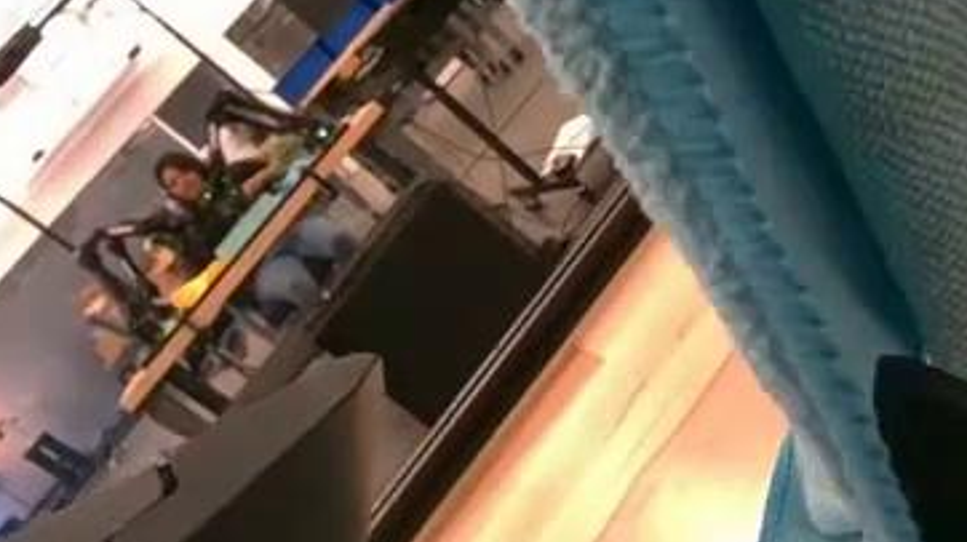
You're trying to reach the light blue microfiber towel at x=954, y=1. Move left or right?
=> right
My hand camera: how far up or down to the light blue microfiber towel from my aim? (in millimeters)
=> up by 46
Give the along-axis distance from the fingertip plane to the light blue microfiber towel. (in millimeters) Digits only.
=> 19
